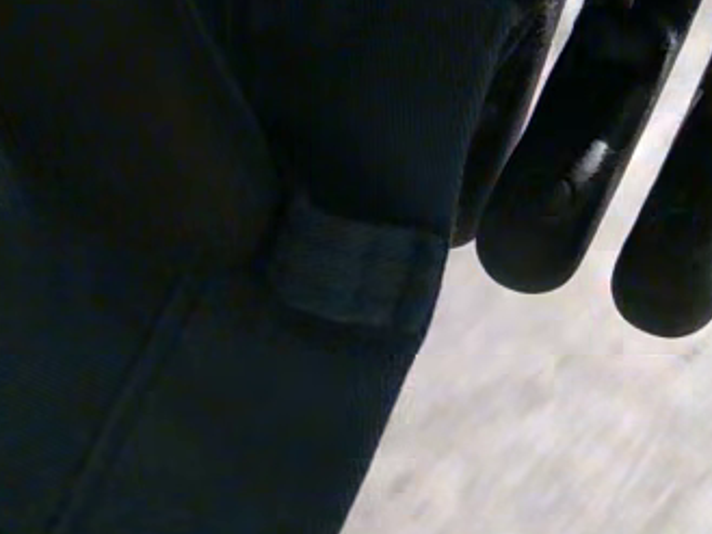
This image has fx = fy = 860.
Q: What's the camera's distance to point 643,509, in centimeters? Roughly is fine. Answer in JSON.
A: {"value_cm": 55}
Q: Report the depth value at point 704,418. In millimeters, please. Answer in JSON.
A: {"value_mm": 584}
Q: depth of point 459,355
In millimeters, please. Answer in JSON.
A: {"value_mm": 607}
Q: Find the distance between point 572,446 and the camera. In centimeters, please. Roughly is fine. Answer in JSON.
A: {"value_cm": 57}
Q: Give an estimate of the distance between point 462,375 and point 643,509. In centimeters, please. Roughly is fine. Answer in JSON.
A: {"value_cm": 15}
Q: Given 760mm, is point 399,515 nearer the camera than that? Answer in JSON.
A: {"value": true}
